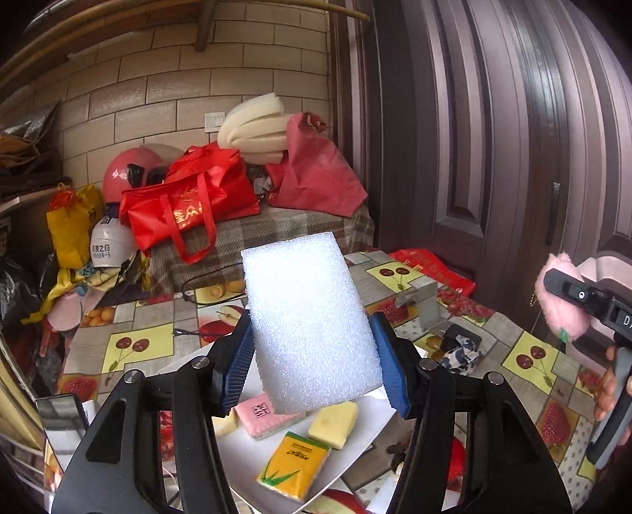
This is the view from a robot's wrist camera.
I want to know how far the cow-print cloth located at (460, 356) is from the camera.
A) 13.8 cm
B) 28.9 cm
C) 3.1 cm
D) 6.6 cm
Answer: B) 28.9 cm
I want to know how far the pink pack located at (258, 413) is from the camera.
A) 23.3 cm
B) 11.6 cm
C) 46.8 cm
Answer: A) 23.3 cm
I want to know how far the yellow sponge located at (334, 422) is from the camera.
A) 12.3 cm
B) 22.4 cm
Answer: B) 22.4 cm
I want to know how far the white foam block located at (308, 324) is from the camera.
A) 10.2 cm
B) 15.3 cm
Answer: A) 10.2 cm
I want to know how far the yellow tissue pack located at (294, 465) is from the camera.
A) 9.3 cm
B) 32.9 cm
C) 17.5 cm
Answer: C) 17.5 cm
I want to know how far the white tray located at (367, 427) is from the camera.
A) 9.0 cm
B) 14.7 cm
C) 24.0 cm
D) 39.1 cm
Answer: C) 24.0 cm
